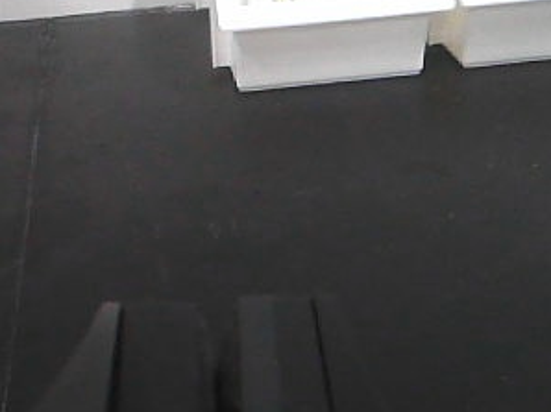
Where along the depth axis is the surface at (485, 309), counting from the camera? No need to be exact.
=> 41 cm.
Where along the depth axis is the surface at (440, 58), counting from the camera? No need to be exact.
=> 67 cm.
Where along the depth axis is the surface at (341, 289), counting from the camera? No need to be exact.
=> 43 cm.
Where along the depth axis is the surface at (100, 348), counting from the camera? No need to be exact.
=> 10 cm.
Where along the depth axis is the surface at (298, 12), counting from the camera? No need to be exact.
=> 59 cm.
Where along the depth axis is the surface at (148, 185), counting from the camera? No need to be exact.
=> 52 cm.
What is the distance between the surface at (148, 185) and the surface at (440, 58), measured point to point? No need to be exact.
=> 26 cm.
